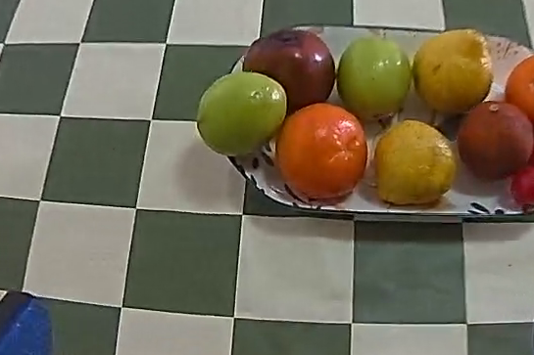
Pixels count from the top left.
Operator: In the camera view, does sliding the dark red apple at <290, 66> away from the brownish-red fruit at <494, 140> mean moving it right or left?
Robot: left
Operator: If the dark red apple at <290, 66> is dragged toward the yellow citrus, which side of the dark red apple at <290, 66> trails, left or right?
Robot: left
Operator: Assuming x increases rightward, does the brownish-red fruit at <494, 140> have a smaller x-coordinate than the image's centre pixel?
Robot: no
